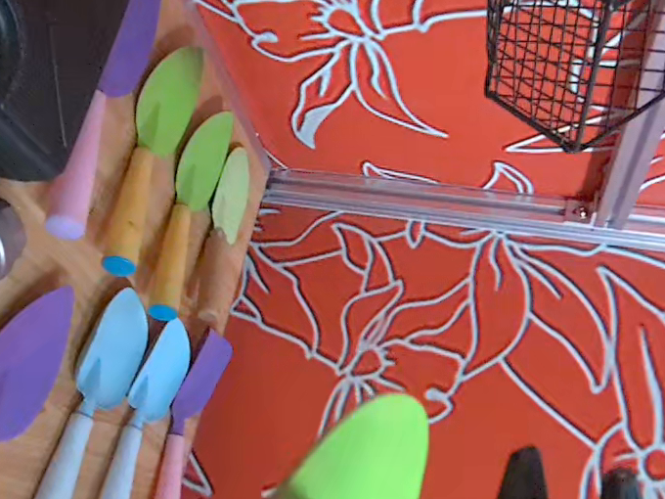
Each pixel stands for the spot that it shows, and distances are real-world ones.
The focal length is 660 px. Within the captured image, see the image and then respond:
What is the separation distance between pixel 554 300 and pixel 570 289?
0.021 metres

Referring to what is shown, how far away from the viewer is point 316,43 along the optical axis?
2.099 ft

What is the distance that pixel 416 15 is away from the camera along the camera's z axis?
587mm

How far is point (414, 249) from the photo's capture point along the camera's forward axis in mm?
828

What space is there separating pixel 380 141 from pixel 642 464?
0.408 m

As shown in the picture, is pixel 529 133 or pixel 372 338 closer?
pixel 529 133

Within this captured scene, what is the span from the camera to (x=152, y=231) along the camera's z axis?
55.5cm

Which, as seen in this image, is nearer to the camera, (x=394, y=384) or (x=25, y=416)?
(x=25, y=416)

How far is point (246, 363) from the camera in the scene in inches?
31.84

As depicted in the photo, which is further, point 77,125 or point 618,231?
point 618,231

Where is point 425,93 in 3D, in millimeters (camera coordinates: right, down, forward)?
(89, -147, 678)

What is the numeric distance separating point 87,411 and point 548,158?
0.524 meters

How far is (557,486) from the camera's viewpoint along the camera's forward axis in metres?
0.691

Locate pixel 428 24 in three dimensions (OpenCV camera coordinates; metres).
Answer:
(0.081, -0.185, 0.594)

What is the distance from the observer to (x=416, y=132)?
2.426 ft

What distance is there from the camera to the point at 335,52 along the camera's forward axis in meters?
0.646

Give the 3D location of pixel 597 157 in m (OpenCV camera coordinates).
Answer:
(0.263, -0.088, 0.707)

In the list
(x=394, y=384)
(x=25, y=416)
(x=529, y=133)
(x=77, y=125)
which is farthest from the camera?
(x=394, y=384)

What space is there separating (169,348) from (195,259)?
10.0cm

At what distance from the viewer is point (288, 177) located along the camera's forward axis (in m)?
0.873

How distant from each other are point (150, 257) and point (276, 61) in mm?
241

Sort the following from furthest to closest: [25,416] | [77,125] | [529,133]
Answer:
[529,133] > [25,416] > [77,125]

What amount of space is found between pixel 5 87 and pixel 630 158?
559 mm
